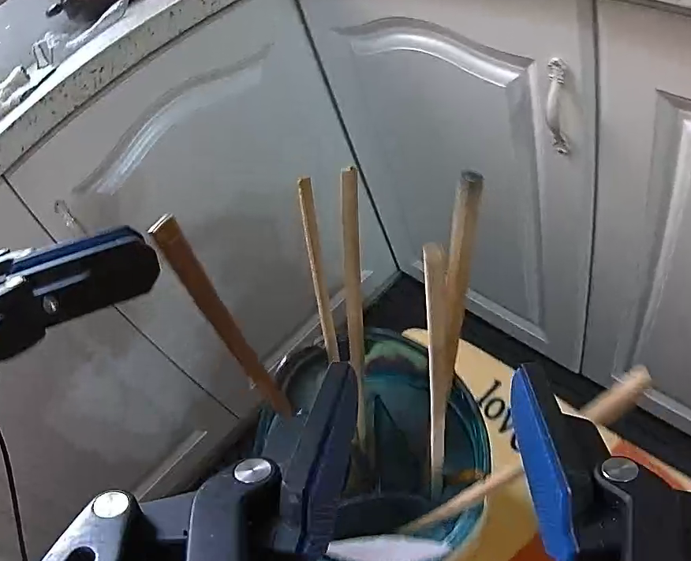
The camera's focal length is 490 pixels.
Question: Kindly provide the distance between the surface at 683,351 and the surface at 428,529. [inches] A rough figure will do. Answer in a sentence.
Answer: In the real scene, the surface at 683,351 and the surface at 428,529 are separated by 19in, point to point.

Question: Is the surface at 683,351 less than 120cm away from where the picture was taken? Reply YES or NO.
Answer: YES

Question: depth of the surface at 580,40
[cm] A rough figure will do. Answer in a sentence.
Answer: The distance from the camera to the surface at 580,40 is 34cm.

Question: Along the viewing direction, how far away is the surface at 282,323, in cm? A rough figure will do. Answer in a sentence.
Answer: From the viewpoint of this photo, the surface at 282,323 is 91cm away.

